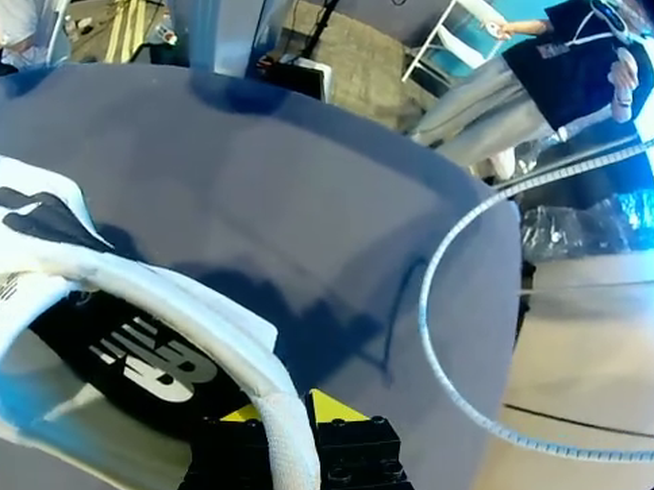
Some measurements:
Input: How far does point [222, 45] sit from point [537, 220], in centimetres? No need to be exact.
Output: The distance is about 202 centimetres.
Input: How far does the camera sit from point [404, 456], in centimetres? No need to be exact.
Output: 34 centimetres, roughly.
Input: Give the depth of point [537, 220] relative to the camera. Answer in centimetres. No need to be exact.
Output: About 159 centimetres from the camera.
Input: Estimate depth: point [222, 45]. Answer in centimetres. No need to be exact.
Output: Approximately 57 centimetres.
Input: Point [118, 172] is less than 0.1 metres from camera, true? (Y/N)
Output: N
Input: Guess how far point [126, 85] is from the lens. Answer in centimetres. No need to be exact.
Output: 30 centimetres from the camera.
